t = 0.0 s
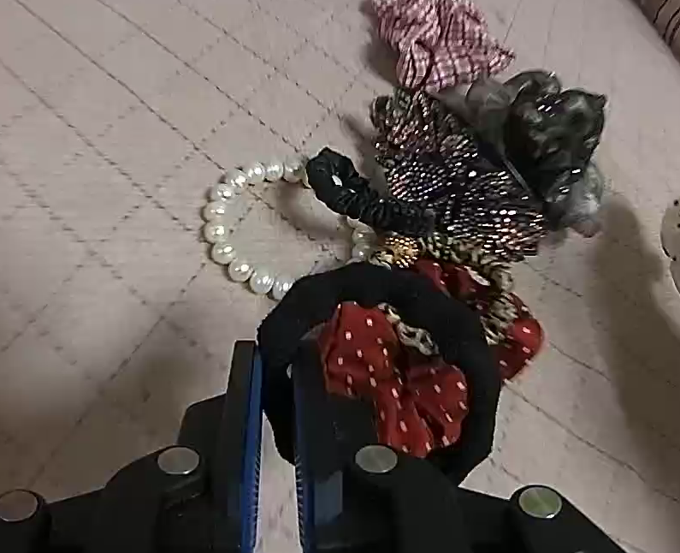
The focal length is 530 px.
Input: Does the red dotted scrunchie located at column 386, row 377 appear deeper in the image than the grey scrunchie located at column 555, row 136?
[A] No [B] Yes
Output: [A] No
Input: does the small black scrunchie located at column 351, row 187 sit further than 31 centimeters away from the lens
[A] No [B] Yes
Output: [A] No
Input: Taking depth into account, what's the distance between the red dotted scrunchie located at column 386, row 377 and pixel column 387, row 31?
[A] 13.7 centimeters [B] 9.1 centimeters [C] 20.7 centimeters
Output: [C] 20.7 centimeters
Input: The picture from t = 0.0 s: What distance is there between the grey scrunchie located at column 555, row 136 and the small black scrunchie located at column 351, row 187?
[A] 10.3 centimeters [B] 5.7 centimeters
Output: [A] 10.3 centimeters
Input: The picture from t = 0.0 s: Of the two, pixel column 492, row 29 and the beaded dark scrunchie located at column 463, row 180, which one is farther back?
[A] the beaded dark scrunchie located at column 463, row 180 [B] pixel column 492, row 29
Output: [B] pixel column 492, row 29
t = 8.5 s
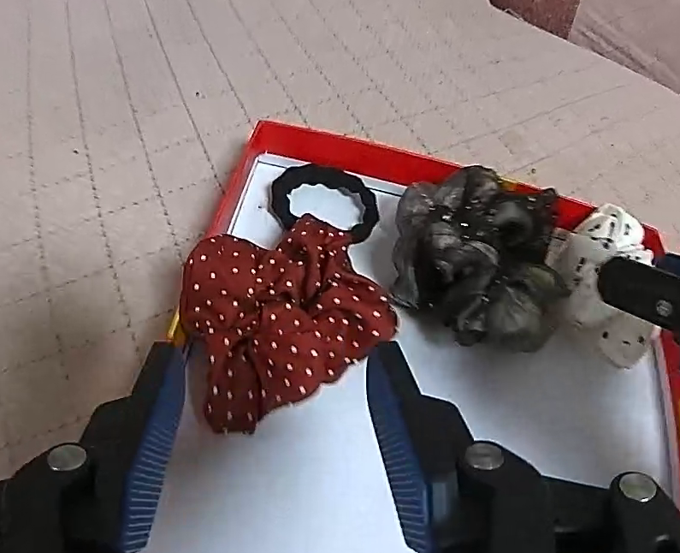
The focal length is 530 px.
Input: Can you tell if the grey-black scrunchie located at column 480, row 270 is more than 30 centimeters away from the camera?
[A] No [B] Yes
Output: [A] No
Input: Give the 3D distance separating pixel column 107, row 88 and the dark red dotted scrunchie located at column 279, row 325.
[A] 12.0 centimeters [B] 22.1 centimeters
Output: [B] 22.1 centimeters
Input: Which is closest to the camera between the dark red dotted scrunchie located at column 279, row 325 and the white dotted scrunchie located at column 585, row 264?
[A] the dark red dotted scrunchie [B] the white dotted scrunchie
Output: [A] the dark red dotted scrunchie
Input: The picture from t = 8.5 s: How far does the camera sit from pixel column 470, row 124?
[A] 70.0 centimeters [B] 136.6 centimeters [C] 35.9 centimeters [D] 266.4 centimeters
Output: [C] 35.9 centimeters
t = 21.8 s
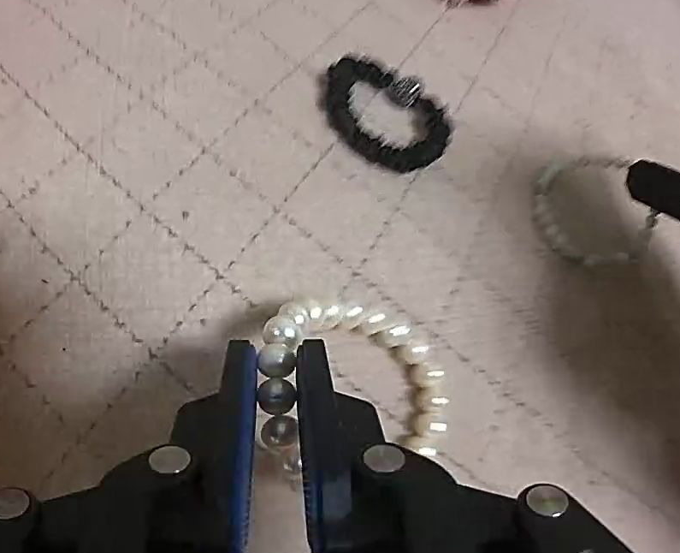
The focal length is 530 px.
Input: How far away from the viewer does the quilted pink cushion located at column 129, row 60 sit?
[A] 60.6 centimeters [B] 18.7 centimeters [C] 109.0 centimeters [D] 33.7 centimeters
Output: [B] 18.7 centimeters
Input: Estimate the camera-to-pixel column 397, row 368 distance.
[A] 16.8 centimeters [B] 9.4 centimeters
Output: [A] 16.8 centimeters
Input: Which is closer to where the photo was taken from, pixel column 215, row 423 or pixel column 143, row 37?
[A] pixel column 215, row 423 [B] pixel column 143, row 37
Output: [A] pixel column 215, row 423
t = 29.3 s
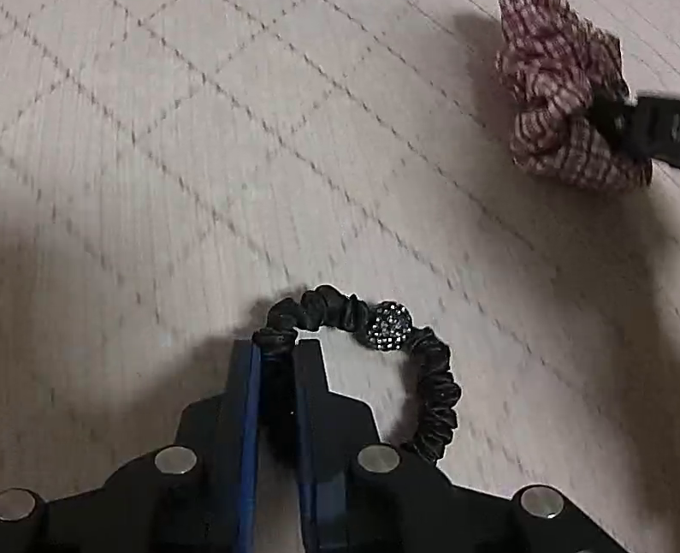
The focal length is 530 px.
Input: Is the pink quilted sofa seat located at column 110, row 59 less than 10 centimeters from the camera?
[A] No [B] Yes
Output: [A] No
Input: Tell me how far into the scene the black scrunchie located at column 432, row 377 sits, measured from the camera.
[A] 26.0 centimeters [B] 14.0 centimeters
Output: [B] 14.0 centimeters
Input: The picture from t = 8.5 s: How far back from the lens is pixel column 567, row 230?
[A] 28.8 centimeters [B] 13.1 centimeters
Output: [A] 28.8 centimeters
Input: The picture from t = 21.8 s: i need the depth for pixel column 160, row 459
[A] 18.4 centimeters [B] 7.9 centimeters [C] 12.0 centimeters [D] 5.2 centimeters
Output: [B] 7.9 centimeters
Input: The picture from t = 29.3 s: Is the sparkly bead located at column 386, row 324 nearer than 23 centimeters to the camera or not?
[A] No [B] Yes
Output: [B] Yes
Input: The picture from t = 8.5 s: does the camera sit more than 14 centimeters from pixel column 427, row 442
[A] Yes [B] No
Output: [B] No
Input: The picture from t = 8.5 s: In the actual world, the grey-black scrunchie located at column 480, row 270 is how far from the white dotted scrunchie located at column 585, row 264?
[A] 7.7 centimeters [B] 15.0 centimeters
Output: [A] 7.7 centimeters
